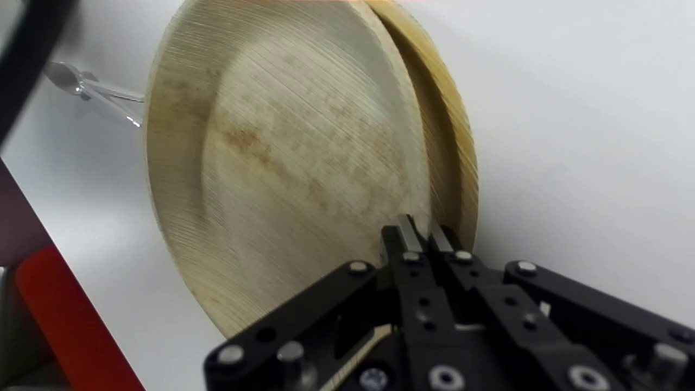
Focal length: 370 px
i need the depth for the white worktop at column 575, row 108 7.1 in
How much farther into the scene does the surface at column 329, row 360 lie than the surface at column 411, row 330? 0.8 in
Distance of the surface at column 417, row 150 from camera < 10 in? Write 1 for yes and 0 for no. 1
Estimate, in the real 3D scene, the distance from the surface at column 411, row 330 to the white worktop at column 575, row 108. 6.1 in
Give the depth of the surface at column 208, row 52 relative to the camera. 9.2 in
